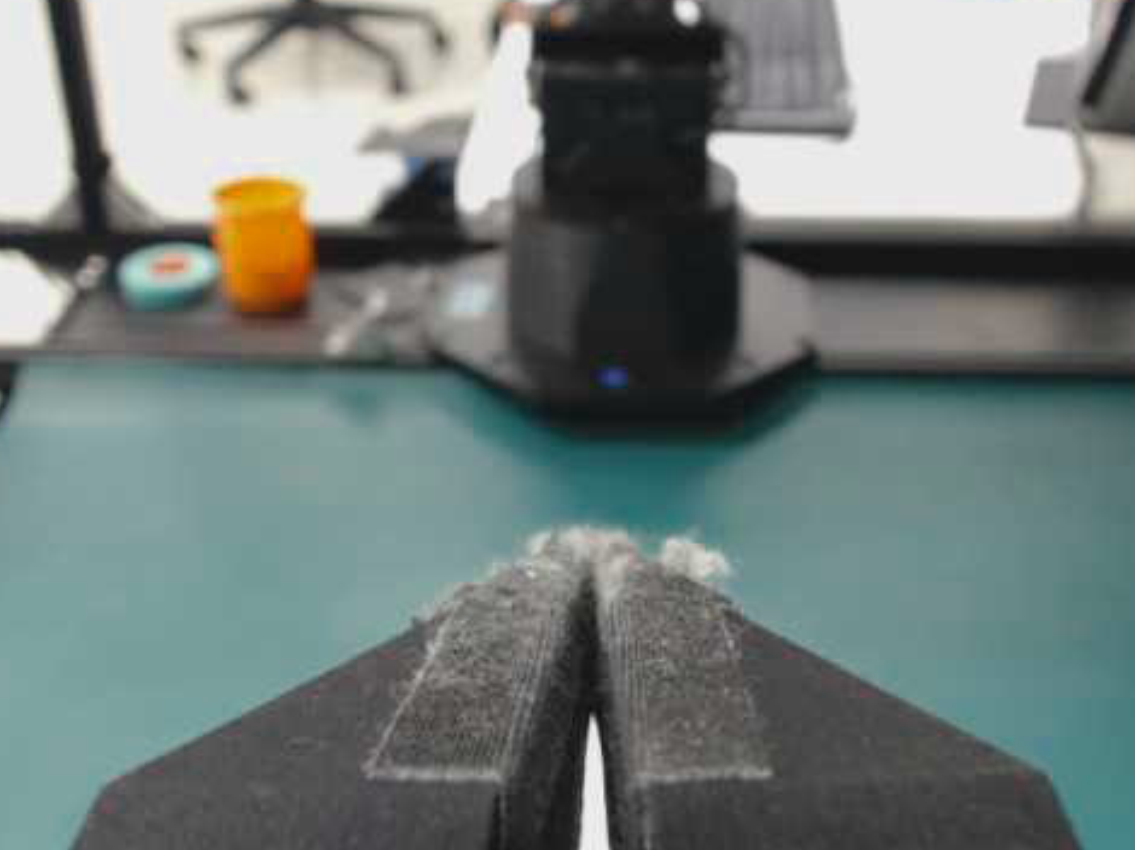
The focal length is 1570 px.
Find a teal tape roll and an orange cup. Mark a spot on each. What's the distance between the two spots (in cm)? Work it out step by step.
Teal tape roll: pixel (167, 278), depth ≈ 89.3 cm
Orange cup: pixel (264, 242), depth ≈ 86.4 cm
Difference in the image plane ≈ 6.3 cm
Depth difference = 89.3 − 86.4 = 2.9 cm
Distance = √(difference in the image plane² + depth difference²) = √(6.3² + 2.9²) = 6.9 cm
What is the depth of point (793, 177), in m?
1.12
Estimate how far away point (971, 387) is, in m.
0.84
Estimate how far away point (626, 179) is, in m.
0.77
